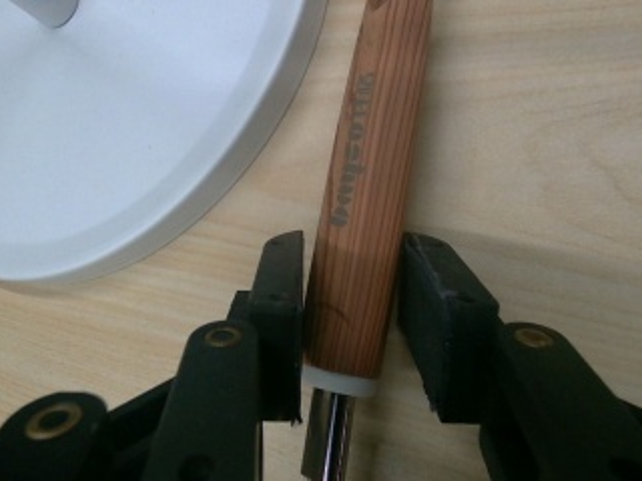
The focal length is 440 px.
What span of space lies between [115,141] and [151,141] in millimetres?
15

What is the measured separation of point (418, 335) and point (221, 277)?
68 millimetres

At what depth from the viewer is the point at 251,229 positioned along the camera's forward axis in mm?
129

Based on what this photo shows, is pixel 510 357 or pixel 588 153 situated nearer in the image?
pixel 510 357

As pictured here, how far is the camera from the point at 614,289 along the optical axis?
0.314ft

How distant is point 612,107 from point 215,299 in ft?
0.375

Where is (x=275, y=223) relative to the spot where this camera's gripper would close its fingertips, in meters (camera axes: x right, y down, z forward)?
(-0.021, -0.013, 0.014)

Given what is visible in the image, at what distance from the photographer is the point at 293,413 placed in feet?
0.249

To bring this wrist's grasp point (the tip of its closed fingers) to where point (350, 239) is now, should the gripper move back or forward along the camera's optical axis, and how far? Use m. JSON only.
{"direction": "back", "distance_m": 0.027}

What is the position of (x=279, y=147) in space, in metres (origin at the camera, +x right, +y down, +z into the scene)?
(-0.012, -0.028, 0.130)

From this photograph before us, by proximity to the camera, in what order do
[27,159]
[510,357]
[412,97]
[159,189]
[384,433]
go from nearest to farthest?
[510,357]
[412,97]
[384,433]
[159,189]
[27,159]

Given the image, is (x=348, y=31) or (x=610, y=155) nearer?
(x=610, y=155)

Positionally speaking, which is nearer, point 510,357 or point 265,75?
point 510,357

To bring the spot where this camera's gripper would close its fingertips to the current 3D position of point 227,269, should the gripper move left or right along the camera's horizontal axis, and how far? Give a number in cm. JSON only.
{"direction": "left", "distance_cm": 3.5}

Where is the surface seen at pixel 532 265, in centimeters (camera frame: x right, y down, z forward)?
(4.9, 0.6, 10.2)

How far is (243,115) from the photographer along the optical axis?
0.121 meters

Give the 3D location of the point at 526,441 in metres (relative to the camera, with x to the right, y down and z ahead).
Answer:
(0.026, 0.025, 0.055)

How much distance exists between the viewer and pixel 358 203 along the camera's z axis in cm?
8.4

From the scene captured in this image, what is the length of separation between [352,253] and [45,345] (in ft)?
0.417

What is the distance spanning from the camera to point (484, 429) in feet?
0.238

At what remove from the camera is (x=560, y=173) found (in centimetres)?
10.3

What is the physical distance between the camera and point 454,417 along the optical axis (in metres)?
0.075

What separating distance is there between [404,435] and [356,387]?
3.3cm

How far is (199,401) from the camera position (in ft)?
0.183

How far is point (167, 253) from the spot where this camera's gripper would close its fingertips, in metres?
0.062

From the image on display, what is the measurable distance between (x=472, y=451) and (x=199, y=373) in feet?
0.235

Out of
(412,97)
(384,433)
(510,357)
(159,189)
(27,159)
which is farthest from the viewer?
(27,159)
